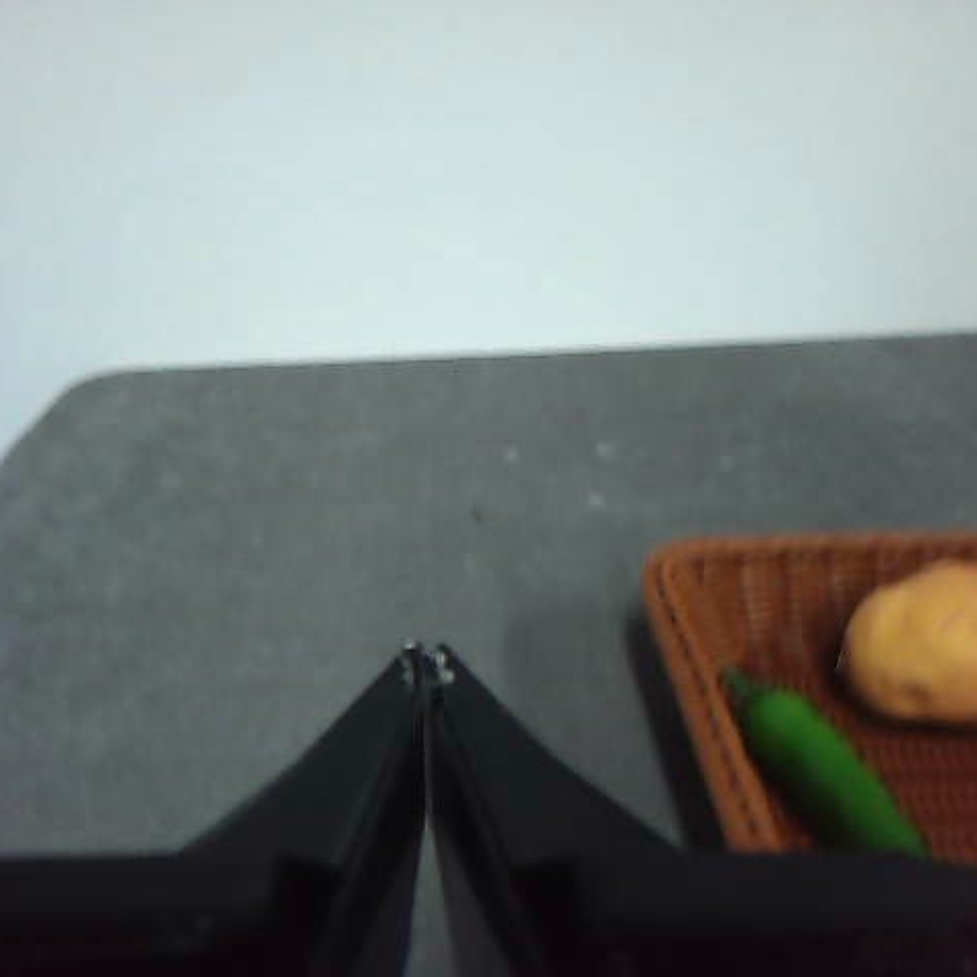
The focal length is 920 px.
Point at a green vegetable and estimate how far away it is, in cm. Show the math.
Pixel: (807, 758)
Edges: (786, 795), (849, 743)
Size in the image = sqrt((849 - 786)**2 + (795 - 743)**2) = 82 px
True size ~ 3.0 cm
Depth = focal length * true size / size in the image = 920 * 3.0 / 82 = 33.7 cm
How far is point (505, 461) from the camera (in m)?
0.64
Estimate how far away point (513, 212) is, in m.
0.75
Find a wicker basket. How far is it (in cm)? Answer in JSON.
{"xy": [762, 605], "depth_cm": 43.2}
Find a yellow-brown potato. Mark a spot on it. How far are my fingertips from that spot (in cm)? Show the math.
Where the fingertips would meet: at (425, 676), depth ~ 13.3 cm
Yellow-brown potato: at (955, 642), depth ~ 35.6 cm
Forward = object depth - fingertip depth = 35.6 - 13.3 = 22.3 cm
Right of the fingertips ~ 20.3 cm
Down from the fingertips ~ 3.2 cm
Total distance = sqrt(forward**2 + right**2 + down**2) = sqrt(22.3**2 + 20.3**2 + 3.2**2) = 30.3 cm
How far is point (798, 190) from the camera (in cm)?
75.2
